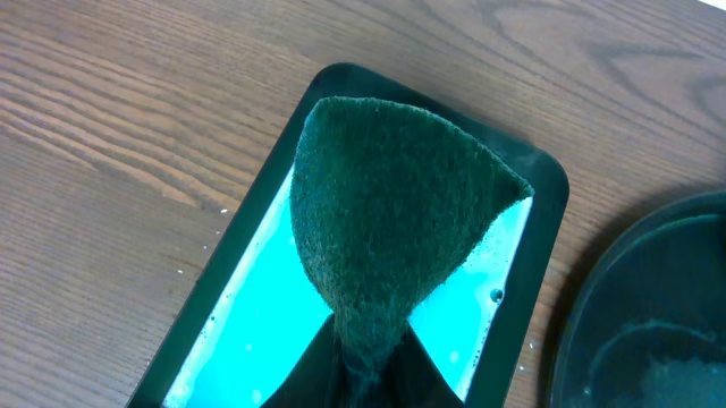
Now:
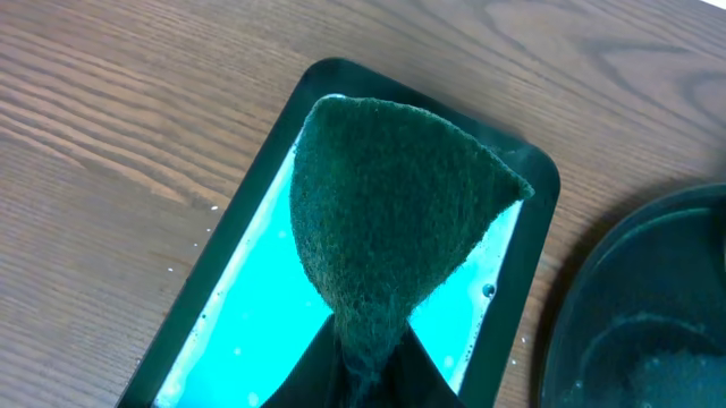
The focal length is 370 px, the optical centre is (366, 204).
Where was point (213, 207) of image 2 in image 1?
[223, 210]
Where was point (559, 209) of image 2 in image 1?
[568, 214]
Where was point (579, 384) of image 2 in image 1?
[587, 391]
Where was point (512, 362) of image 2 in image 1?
[520, 367]
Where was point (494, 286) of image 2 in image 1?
[502, 291]
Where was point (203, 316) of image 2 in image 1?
[212, 318]
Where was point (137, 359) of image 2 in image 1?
[147, 360]
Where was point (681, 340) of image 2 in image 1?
[691, 348]
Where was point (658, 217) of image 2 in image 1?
[668, 222]
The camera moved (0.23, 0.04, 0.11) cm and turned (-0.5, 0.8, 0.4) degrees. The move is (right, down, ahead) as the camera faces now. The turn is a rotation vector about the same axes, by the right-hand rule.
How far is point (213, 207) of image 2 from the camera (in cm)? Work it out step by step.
Same point in image 1: (223, 210)
Lens distortion: small
With the camera's turn undone = (223, 210) rotated by (0.5, -0.8, -0.4) degrees = (217, 208)
Shift in x = 217 - 213 = 4 px, too small to triangulate
Estimated depth ≈ 25.3 cm
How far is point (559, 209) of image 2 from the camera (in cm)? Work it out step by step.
Same point in image 1: (568, 214)
Lens distortion: small
With the camera's turn undone = (568, 214) rotated by (0.5, -0.8, -0.4) degrees = (561, 209)
Shift in x = 561 - 559 = 2 px, too small to triangulate
Estimated depth ≈ 28.4 cm
